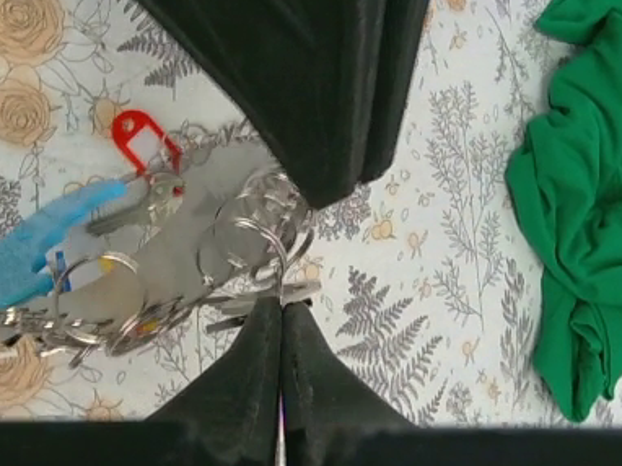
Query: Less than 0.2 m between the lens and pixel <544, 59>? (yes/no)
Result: no
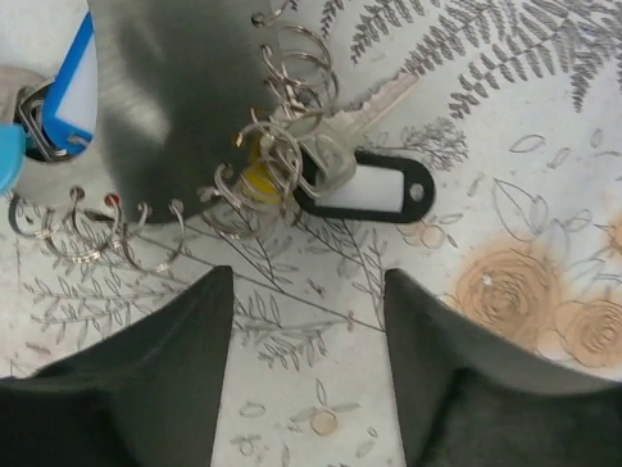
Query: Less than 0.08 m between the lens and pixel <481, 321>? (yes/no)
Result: no
